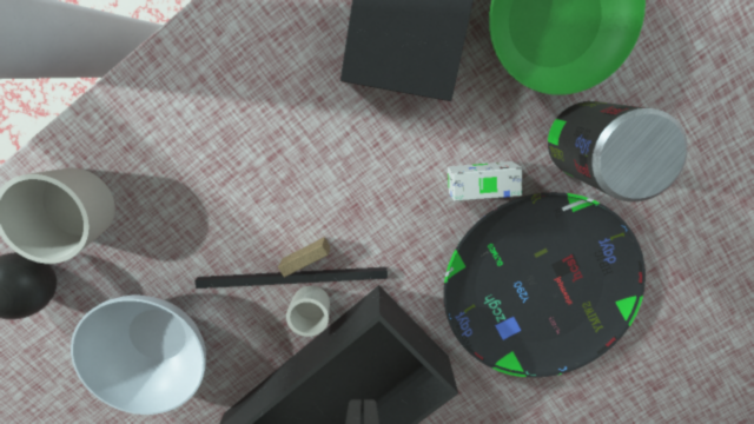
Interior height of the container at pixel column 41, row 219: 0.05 metres
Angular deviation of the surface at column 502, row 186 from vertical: 90°
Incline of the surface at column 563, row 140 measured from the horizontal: 90°
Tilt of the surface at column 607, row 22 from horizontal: 30°
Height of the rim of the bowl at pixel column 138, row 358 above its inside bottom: 0.05 metres
